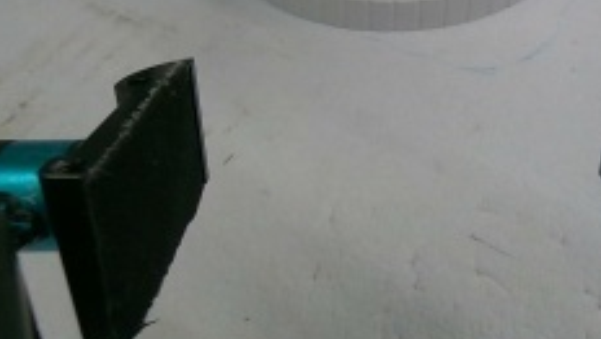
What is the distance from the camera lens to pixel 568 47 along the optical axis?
0.672 ft

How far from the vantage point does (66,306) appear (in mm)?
168

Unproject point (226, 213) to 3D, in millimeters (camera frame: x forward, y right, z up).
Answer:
(180, -22, -13)

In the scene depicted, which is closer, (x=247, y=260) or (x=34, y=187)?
(x=34, y=187)

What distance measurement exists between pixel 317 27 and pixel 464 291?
0.12m

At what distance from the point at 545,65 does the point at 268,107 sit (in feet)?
0.34

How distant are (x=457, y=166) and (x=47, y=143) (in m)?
0.13

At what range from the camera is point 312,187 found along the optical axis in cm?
18.2

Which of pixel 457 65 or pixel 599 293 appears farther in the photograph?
pixel 457 65

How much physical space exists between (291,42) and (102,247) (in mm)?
160

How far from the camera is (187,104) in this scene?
4.24 inches

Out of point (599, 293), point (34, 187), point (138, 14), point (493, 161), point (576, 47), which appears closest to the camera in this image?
point (34, 187)

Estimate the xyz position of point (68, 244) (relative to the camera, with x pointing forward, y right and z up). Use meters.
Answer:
(0.077, -0.029, -0.009)

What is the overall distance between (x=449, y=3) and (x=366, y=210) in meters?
0.10

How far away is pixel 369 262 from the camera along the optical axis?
16.4 centimetres

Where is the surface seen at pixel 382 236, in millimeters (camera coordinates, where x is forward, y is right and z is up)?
(168, 25, -20)

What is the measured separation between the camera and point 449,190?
0.17m

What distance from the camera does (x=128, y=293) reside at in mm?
84

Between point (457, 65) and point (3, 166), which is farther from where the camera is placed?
point (457, 65)

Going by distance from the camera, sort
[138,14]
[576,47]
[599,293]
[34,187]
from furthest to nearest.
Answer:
[138,14] > [576,47] > [599,293] > [34,187]

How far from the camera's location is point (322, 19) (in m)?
0.23

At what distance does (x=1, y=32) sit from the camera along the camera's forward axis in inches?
9.75

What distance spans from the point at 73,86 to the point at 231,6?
0.07 metres
